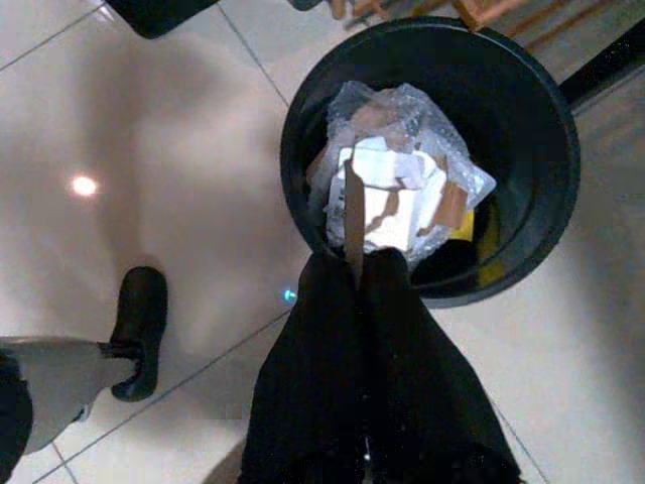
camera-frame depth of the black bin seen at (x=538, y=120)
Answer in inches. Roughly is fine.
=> 15 in.
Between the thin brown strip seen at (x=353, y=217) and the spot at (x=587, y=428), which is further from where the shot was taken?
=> The spot at (x=587, y=428).
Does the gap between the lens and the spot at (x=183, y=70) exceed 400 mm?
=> Yep.
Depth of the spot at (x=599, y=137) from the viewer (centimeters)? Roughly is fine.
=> 59 cm.
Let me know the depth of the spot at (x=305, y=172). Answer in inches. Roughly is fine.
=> 17 in.
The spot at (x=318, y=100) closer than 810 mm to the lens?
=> Yep.
